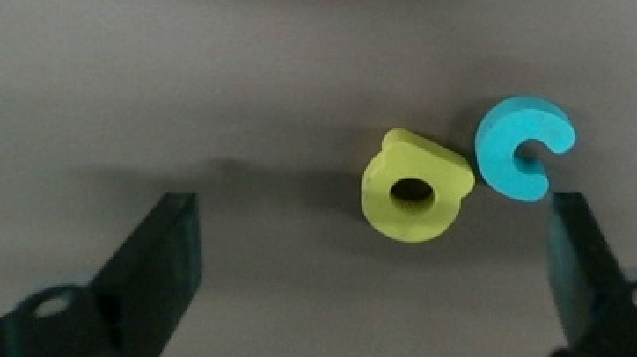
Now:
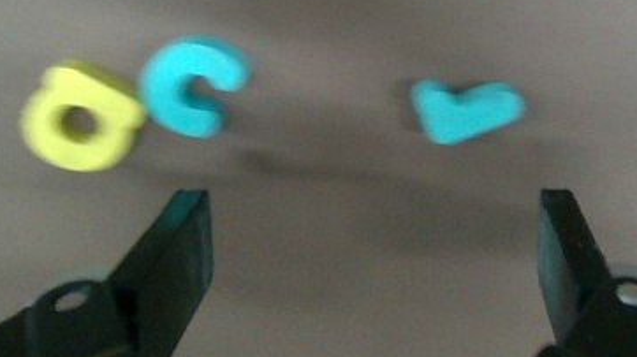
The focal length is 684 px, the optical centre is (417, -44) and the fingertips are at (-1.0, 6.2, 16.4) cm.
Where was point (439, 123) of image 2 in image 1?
out of view
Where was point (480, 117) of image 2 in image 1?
out of view
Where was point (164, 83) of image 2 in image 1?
[499, 151]
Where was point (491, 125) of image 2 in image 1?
out of view
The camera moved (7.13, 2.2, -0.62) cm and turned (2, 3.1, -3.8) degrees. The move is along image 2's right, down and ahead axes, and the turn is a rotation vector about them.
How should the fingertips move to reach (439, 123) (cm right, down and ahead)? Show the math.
Match in image 1: out of view, so can't triangulate
Estimated depth ≈ 18.2 cm
Right of the camera = (x − centre x) × depth / focal length = (439 − 417) × 18.2 / 684 = 0.6 cm
Down from the camera = (y − centre y) × depth / focal length = (123 − (-44)) × 18.2 / 684 = 4.4 cm
From the fingertips = (right, down, depth) − fingertips = (0.6, 4.4, 18.2) − (-1.0, 6.2, 16.4) = (1.6, -1.8, 1.8) cm
Would closing now pinch that exact spot? no
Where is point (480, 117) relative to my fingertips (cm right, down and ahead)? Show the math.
Match in image 1: out of view, so can't triangulate
Estimated depth ≈ 18.3 cm
Right of the camera = (x − centre x) × depth / focal length = (480 − 417) × 18.3 / 684 = 1.7 cm
Down from the camera = (y − centre y) × depth / focal length = (117 − (-44)) × 18.3 / 684 = 4.3 cm
From the fingertips = (right, down, depth) − fingertips = (1.7, 4.3, 18.3) − (-1.0, 6.2, 16.4) = (2.7, -1.9, 1.9) cm
Would closing now pinch that exact spot? no
